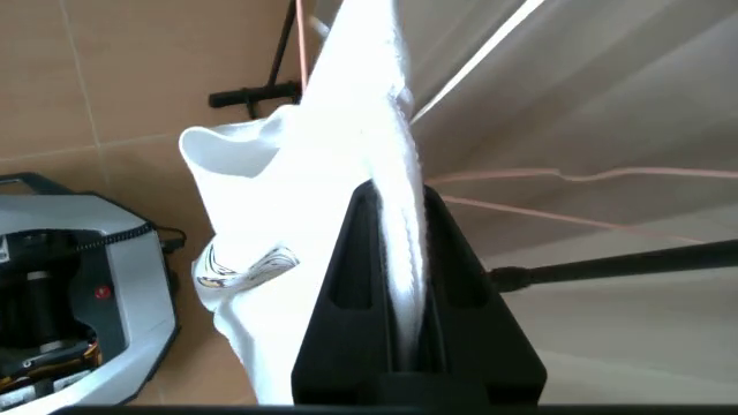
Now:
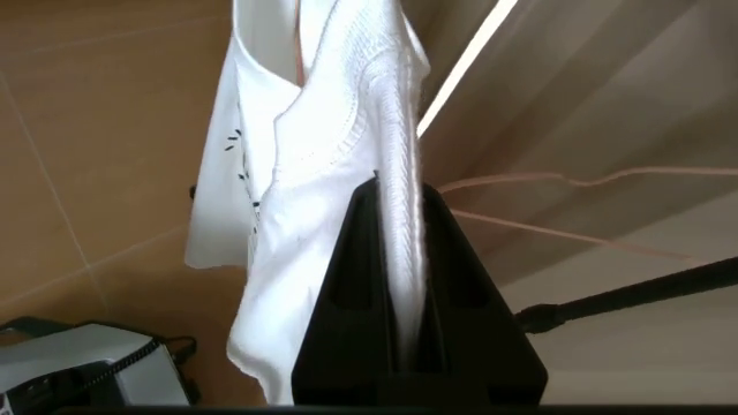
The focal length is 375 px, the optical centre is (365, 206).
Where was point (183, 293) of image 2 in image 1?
[183, 192]
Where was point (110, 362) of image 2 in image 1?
[103, 234]
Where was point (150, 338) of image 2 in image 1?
[144, 222]
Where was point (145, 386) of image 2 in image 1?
[132, 265]
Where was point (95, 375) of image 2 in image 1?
[88, 241]
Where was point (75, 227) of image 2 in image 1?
[92, 104]
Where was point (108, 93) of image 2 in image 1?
out of view
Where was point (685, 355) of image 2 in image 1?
[635, 355]
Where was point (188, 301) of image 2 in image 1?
[186, 201]
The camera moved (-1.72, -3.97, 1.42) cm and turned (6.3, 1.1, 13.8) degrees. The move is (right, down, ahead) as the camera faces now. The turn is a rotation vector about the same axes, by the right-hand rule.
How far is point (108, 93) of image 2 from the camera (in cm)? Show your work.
Match in image 1: out of view, so can't triangulate
Depth by eye ≈ 120.0 cm
